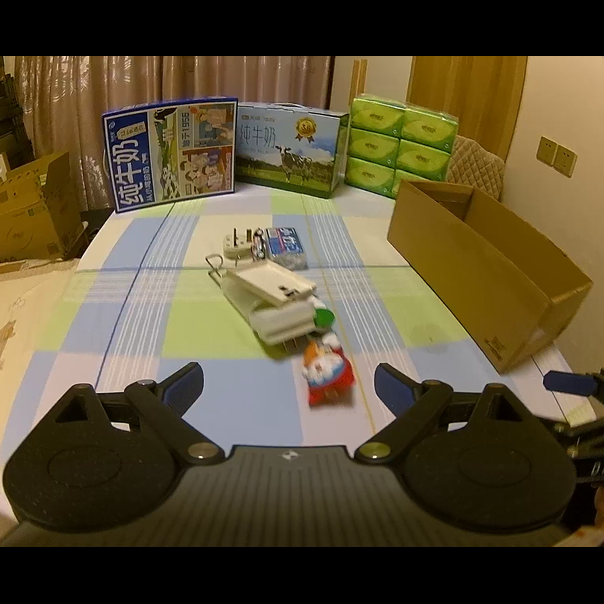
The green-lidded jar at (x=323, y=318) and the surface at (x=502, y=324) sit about 0.233 meters from each other.
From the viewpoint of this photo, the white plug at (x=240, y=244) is 0.450 meters away.
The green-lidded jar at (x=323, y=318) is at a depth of 0.330 meters.
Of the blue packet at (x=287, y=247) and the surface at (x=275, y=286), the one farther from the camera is the blue packet at (x=287, y=247).
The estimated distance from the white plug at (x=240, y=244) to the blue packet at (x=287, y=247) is 0.077 meters.
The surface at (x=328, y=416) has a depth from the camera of 0.273 meters.
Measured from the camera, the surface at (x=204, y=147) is 0.528 meters away.
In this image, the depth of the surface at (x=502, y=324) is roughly 0.310 meters.
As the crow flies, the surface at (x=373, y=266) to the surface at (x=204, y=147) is 0.418 meters.
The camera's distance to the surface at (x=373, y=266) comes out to 0.475 meters.
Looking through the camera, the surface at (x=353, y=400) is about 0.289 meters away.
